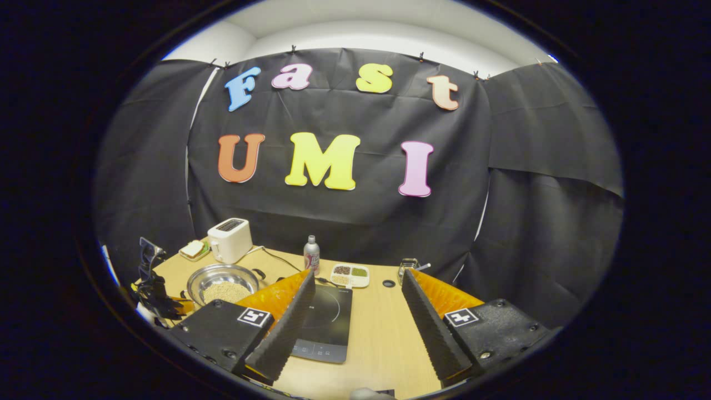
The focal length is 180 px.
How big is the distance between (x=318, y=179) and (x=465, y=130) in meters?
0.890

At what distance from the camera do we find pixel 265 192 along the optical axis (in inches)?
34.58

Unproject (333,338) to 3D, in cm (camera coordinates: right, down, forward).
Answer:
(-5.9, 38.7, 32.7)

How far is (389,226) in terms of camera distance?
900 millimetres

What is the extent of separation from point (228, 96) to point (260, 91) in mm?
271

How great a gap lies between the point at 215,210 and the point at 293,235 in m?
0.564

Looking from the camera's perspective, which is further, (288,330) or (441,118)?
(441,118)

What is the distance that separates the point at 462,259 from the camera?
916 mm

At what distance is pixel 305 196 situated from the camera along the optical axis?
2.928 ft

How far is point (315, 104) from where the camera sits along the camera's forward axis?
83.3cm

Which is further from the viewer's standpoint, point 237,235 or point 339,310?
point 237,235

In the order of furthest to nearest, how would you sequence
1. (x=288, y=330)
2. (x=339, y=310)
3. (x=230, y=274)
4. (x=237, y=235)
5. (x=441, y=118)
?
(x=441, y=118), (x=237, y=235), (x=230, y=274), (x=339, y=310), (x=288, y=330)

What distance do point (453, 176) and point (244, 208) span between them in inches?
46.16

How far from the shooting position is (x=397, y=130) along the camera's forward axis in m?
0.849

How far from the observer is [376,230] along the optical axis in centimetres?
90.5

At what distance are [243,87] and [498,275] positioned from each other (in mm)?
1944

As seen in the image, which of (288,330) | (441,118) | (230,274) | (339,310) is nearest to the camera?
(288,330)

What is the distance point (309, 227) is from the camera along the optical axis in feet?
2.971

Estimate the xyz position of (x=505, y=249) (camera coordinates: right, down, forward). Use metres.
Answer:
(0.732, 0.254, 0.623)

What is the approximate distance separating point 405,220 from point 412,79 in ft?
3.159

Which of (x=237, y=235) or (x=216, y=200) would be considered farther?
(x=216, y=200)

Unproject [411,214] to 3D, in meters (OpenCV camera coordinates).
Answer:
(0.281, 0.065, 0.890)

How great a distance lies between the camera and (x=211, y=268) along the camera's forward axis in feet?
1.540
